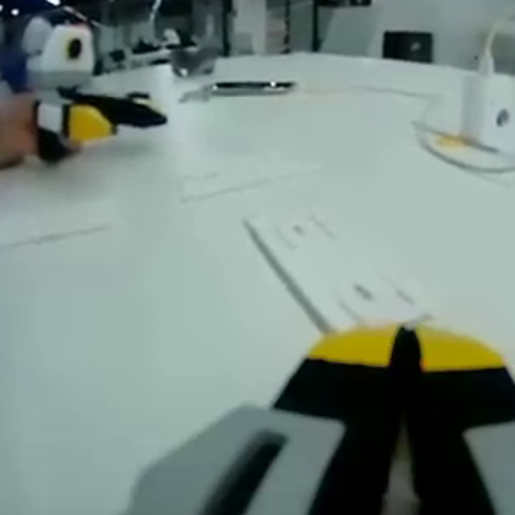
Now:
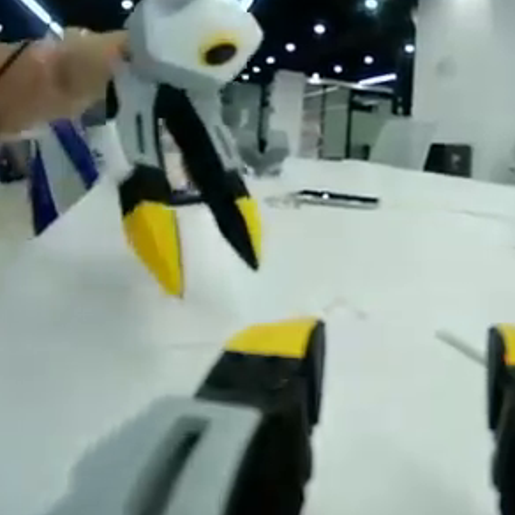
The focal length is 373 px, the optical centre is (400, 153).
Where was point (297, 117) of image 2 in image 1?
[261, 17]
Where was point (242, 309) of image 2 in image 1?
[81, 201]
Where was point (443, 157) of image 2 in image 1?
[402, 46]
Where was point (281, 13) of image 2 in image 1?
out of view
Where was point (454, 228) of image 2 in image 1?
[359, 107]
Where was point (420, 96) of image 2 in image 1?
out of view
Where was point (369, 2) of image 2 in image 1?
out of view
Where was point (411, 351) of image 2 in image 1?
[200, 237]
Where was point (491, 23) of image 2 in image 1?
out of view
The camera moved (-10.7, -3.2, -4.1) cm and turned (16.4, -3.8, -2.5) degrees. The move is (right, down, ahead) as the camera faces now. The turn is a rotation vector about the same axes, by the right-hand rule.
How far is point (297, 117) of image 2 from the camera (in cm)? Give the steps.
Match in image 1: (261, 17)
Lens distortion: too large to triangulate
Depth ≈ 631.9 cm
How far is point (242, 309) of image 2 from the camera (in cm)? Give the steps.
Match in image 1: (81, 201)
Lens distortion: too large to triangulate
Depth ≈ 23.3 cm
